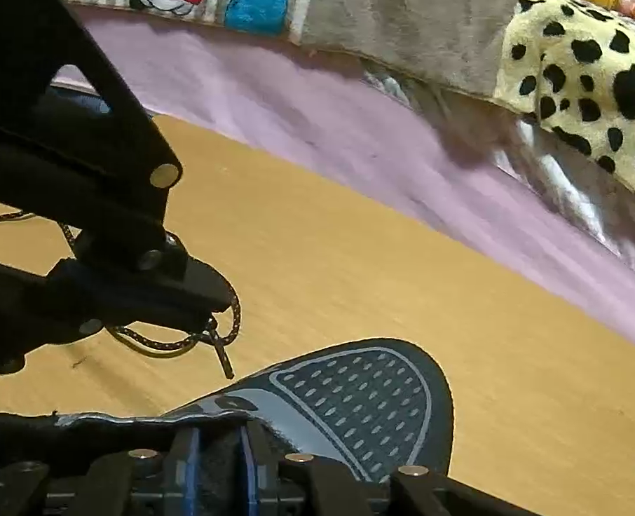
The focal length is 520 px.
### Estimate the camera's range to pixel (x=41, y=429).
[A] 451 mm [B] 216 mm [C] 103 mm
C

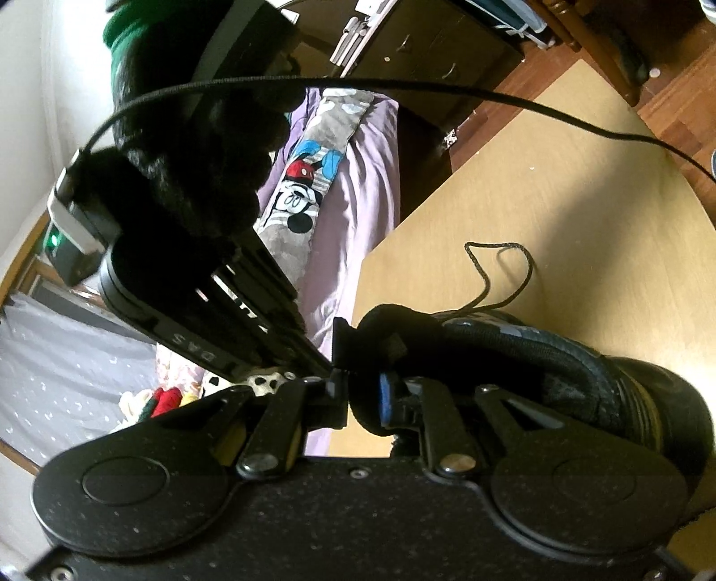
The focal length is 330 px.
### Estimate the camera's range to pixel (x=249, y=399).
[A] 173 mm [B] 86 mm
B

